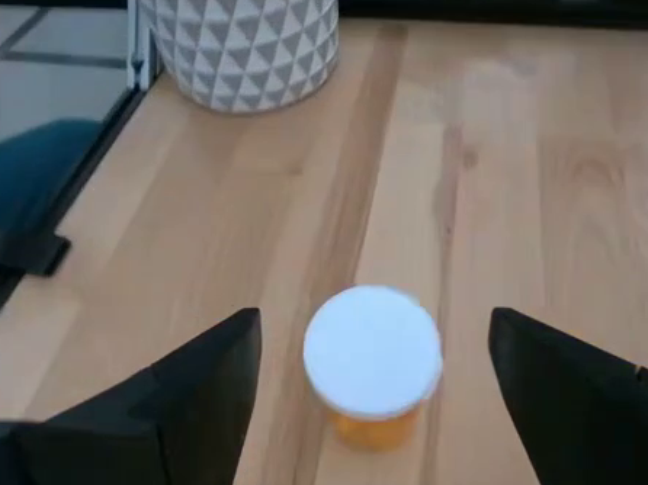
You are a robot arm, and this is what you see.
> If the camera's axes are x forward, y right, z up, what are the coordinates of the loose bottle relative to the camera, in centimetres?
14.8, 1.3, -3.8
